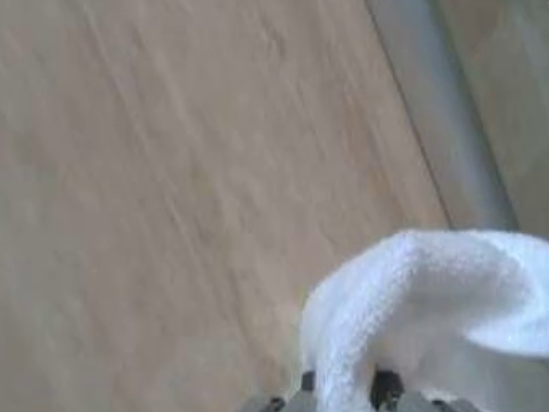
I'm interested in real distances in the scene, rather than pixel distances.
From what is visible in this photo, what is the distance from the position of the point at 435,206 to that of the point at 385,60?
2.87 inches

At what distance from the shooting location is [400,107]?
11.45 inches

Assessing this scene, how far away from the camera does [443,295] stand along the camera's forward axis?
8.32 inches

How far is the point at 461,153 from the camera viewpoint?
0.317 m

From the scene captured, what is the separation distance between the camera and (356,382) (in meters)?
0.187

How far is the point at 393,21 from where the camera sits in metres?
0.312

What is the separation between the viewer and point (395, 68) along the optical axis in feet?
0.977

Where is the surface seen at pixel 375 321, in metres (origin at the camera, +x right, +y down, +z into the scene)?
(0.038, 0.032, 0.195)

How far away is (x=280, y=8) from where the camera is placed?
258 millimetres

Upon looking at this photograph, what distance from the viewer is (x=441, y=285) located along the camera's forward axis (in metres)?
0.209

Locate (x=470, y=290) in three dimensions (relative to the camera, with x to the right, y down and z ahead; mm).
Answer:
(83, 27, 214)

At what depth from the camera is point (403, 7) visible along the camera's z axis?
0.326 metres

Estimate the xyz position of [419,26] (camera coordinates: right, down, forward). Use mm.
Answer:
(95, -89, 336)
